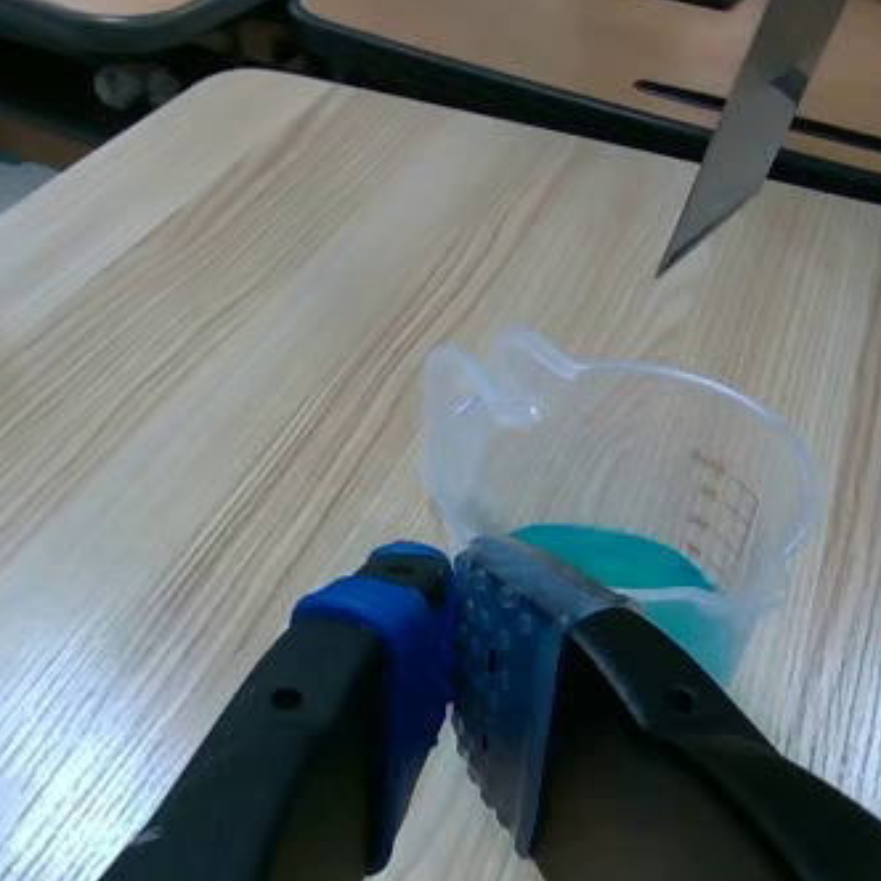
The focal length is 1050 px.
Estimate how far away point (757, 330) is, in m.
0.468
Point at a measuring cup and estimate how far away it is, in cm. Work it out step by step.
Location: (659, 481)
Endpoints: (425, 379), (786, 566)
Span in pixels = √((786 − 425)² + (566 − 379)²) = 407 px
Actual span ≈ 11.5 cm
Distance = focal length × actual span / span in pixels = 1050 × 11.5 / 407 = 29.7 cm
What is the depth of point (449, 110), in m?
0.632
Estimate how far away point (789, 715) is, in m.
0.317
